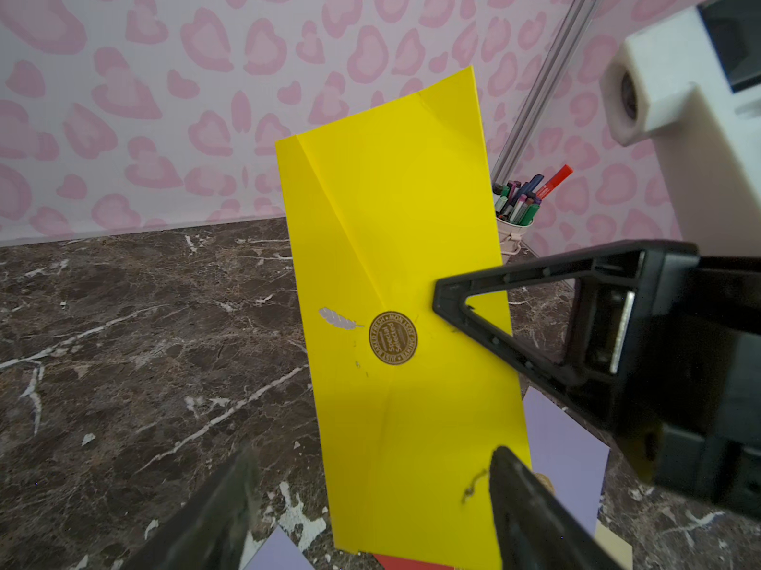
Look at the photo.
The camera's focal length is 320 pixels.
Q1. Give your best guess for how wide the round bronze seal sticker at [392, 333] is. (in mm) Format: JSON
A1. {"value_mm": 23}

